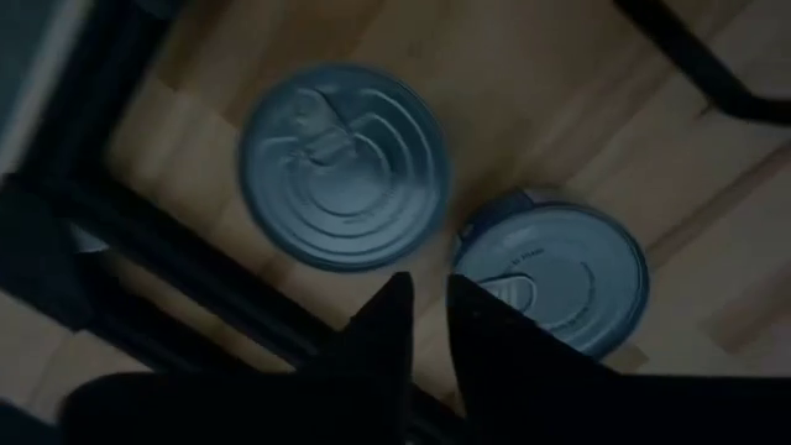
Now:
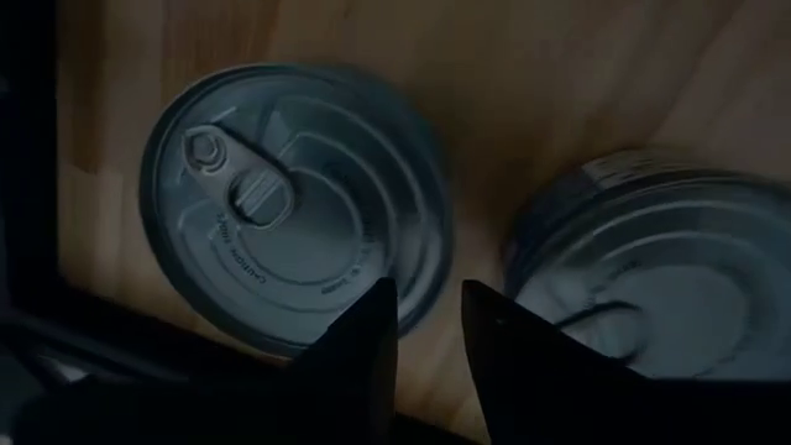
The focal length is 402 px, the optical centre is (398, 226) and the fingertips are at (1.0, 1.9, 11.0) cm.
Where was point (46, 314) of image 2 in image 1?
[93, 191]
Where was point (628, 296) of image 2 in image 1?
[529, 270]
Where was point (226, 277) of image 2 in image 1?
[278, 195]
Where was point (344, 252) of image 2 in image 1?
[369, 199]
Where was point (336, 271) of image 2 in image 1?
[358, 210]
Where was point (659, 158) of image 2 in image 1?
[565, 196]
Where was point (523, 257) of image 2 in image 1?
[474, 235]
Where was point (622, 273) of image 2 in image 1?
[529, 256]
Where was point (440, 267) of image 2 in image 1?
[430, 222]
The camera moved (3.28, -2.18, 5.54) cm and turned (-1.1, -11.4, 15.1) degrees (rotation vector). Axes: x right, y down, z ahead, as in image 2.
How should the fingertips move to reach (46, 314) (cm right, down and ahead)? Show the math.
In image 1: (93, 191)
Lens distortion: small
With the camera's turn undone = (93, 191) rotated by (1.1, 11.4, -15.1) degrees = (203, 249)
Disparity in x = 203 - 46 = 157 px
Pixels from centre = 203 - 398 = -195 px
Depth = (focal length * move right - pixels from centre * move ahead) / disparity = (402 * 3.28 - (-195) * 5.54) / 157 = (1318.56 - (-1080.3)) / 157 = 2398.86 / 157 = 15.3 cm
Right of the camera ≈ -13.6 cm
Down from the camera ≈ 3.4 cm
From the fingertips = (right, down, depth) - fingertips = (-13.6, 3.4, 15.3) - (1.0, 1.9, 11.0) = (-14.6, 1.5, 4.3) cm
Between the fingers? no
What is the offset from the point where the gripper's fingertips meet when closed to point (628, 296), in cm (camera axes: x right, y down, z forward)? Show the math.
In image 1: (529, 270)
Lens distortion: small
With the camera's turn undone = (529, 270) rotated by (1.1, 11.4, -15.1) degrees = (631, 216)
Disparity in y = 216 - 296 = -80 px
Pixels from centre = 216 - 226 = -10 px
Depth = (focal length * move down - pixels from centre * move ahead) / disparity = (402 * (-2.18) - (-10) * 5.54) / (-80) = (-876.36 - (-55.4)) / (-80) = -820.96 / (-80) = 10.3 cm
Right of the camera = (x - centre x) * depth / focal length = (628 - 398) * 10.3 / 402 = 5.9 cm
Down from the camera = (y - centre y) * depth / focal length = (296 - 226) * 10.3 / 402 = 1.8 cm
From the fingertips = (right, down, depth) - fingertips = (5.9, 1.8, 10.3) - (1.0, 1.9, 11.0) = (4.9, -0.1, -0.7) cm
Between the fingers? maybe
